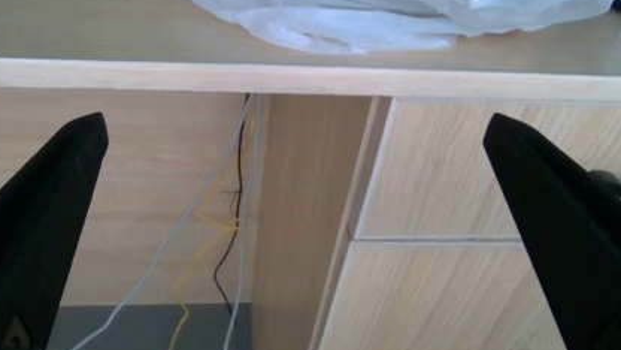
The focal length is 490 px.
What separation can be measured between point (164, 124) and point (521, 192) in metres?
0.758

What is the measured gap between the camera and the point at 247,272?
3.501 ft

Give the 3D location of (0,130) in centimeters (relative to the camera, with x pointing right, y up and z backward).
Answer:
(-53.1, 7.4, -77.2)

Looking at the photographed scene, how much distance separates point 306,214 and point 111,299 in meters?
0.794

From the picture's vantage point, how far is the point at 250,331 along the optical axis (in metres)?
1.101

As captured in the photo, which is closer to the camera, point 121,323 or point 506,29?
point 506,29

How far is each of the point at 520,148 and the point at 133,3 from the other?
284mm

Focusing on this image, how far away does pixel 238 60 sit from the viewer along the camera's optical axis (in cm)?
27.6

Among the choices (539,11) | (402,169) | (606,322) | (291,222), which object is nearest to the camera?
(606,322)

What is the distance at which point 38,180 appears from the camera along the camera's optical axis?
92 millimetres

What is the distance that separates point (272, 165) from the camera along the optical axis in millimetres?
738

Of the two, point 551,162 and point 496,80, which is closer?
point 551,162

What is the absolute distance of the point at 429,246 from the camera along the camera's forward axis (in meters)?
0.409

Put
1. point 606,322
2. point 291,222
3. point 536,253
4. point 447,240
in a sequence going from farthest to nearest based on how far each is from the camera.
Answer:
point 291,222 > point 447,240 > point 536,253 > point 606,322

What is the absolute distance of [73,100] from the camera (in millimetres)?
754

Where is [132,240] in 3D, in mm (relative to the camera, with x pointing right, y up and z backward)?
(-374, -137, -982)

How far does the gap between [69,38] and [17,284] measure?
0.244m

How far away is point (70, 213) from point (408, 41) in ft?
0.817

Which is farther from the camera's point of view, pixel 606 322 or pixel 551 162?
pixel 551 162

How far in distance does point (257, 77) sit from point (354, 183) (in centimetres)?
12.3

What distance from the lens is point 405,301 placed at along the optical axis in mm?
455

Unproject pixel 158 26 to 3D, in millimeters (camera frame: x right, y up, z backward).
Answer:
(-98, 95, -297)

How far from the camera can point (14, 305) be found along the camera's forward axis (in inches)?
2.92
